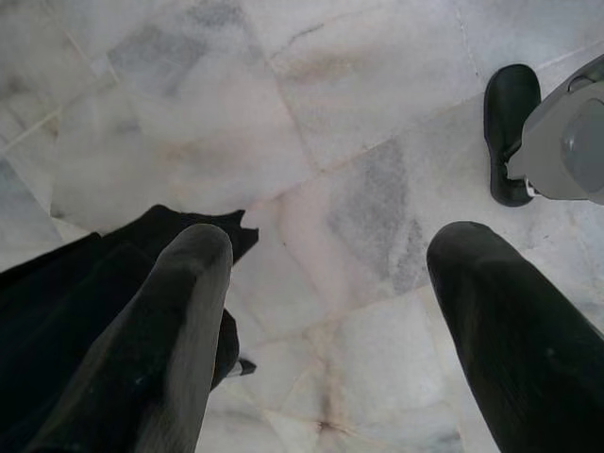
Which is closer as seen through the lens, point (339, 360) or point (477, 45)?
point (477, 45)

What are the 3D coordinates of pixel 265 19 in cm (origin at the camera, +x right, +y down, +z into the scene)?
(-5.6, -32.2, 57.1)

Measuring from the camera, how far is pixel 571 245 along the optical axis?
22.16 inches

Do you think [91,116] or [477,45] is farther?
[91,116]

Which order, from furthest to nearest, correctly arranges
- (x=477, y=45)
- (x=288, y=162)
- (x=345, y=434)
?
1. (x=345, y=434)
2. (x=288, y=162)
3. (x=477, y=45)

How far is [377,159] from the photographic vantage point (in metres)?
0.593

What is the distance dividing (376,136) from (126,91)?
443 mm

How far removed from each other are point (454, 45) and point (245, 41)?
311 mm

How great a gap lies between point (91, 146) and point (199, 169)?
0.756 ft

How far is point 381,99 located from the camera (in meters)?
0.565

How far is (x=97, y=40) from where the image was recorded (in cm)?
64.4

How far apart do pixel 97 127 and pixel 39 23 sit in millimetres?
199

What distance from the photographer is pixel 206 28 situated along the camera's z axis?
596 mm

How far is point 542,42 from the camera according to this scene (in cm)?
50.1

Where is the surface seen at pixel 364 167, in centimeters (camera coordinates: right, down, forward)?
(10.0, -9.9, 60.1)

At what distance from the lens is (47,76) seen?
0.689 meters

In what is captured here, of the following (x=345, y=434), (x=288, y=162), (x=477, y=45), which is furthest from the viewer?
(x=345, y=434)

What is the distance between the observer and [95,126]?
27.41 inches

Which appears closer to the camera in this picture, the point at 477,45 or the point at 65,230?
the point at 477,45

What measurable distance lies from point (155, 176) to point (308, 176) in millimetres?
293

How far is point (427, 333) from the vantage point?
65.5 cm

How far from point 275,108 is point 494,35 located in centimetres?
32.9

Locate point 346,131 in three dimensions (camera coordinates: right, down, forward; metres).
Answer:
(0.070, -0.154, 0.591)
